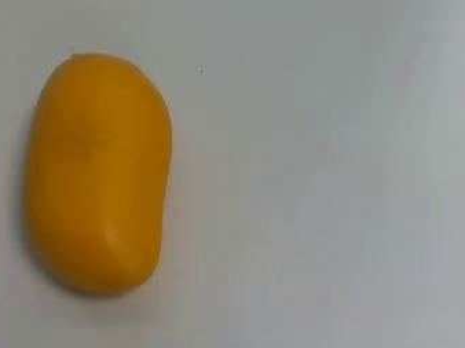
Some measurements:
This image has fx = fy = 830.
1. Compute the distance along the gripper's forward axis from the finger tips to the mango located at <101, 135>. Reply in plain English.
The approach depth from the fingertips to the mango located at <101, 135> is about 0.240 m.
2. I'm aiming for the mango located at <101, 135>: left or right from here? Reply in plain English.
To line up with the mango located at <101, 135>, the gripper must shift left.
